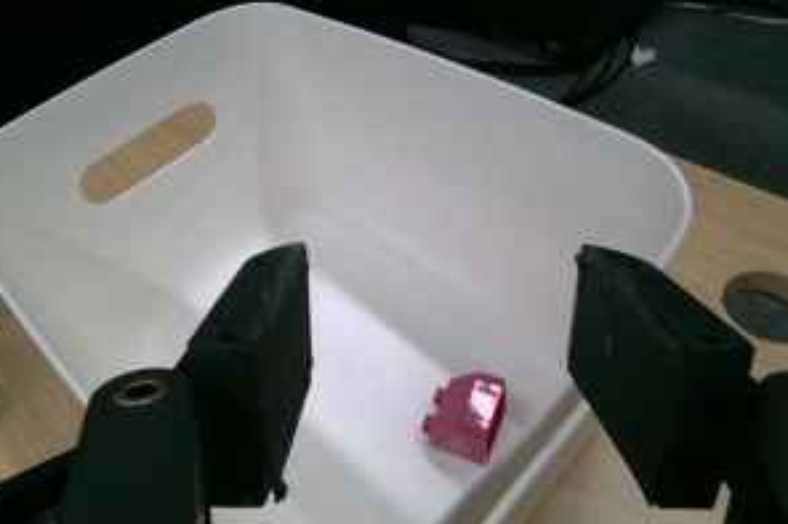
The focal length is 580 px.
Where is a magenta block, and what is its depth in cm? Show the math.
Location: (461, 429)
Edges: (452, 450), (479, 373)
Span in pixels = sqrt((479 - 452)^2 + (450 - 373)^2) = 82 px
Physical span ≈ 4.0 cm
Distance from the camera = focal length * physical span / span in pixels = 580 * 4.0 / 82 = 28.3 cm
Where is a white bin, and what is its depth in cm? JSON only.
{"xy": [382, 158], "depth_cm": 32.0}
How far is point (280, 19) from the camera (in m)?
0.299
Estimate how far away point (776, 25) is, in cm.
156.3
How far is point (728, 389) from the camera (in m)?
0.069
